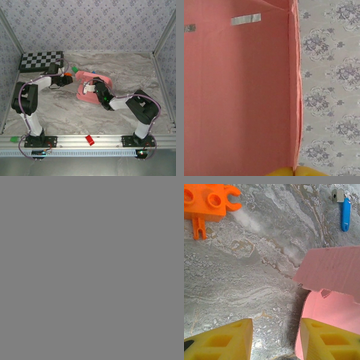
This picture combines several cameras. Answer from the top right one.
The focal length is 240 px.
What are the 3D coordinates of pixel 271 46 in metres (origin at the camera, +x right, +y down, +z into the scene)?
(0.000, -0.024, 0.137)

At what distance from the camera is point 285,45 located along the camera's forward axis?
13.3 centimetres

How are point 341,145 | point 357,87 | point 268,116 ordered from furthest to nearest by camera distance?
point 341,145
point 357,87
point 268,116

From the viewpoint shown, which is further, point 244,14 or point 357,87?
point 357,87

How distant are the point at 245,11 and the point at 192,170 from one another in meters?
0.10

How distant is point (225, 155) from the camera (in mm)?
139

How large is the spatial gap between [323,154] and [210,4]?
43.3cm

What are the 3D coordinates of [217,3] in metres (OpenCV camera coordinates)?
(-0.033, -0.051, 0.145)

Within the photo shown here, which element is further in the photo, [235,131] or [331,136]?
[331,136]

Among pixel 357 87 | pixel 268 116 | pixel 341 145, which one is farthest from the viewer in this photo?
pixel 341 145

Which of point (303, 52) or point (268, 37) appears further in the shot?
point (303, 52)

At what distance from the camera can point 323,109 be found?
0.48 m

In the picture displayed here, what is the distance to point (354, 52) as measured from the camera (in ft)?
1.45

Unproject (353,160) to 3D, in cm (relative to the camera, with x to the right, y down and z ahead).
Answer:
(17.3, 15.6, 48.7)

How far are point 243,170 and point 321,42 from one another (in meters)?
0.36

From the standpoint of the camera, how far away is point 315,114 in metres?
0.49

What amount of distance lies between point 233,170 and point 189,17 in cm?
9.8

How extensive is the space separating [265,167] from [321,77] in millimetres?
361

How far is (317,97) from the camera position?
48.0 cm

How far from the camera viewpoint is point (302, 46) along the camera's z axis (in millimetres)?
468

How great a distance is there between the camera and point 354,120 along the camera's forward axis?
1.537 feet

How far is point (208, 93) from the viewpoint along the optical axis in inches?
5.80

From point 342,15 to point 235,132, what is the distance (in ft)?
1.21
